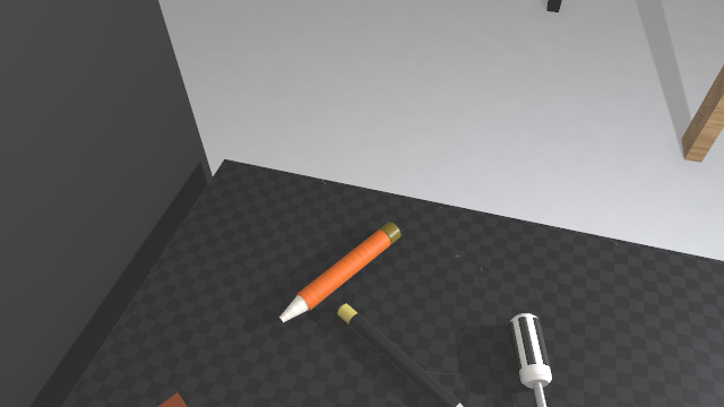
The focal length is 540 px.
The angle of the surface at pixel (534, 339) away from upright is 82 deg.
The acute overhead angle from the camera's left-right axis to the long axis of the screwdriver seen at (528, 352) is 90 deg.
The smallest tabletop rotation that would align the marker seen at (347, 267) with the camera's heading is 46 deg.
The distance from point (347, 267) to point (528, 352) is 15.2 cm.
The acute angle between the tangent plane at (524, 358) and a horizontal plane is 51 deg.
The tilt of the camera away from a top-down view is 42 deg.
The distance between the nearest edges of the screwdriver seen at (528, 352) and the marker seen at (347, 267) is 11.7 cm.
